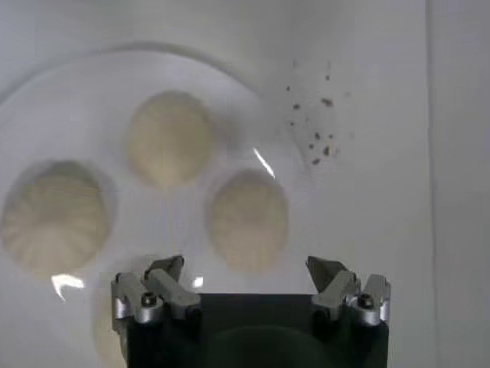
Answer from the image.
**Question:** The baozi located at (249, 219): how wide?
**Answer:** It's about 8.4 cm across.

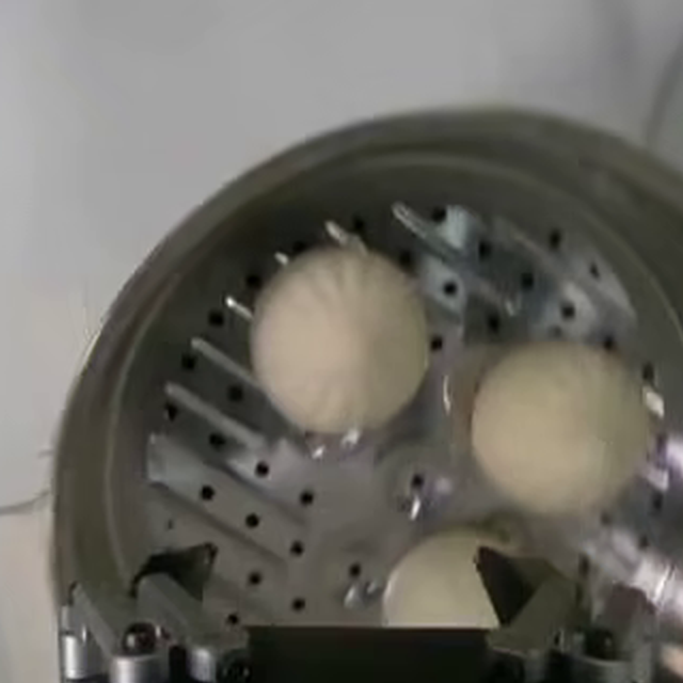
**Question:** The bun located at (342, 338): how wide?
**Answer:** It's about 7.7 cm across.

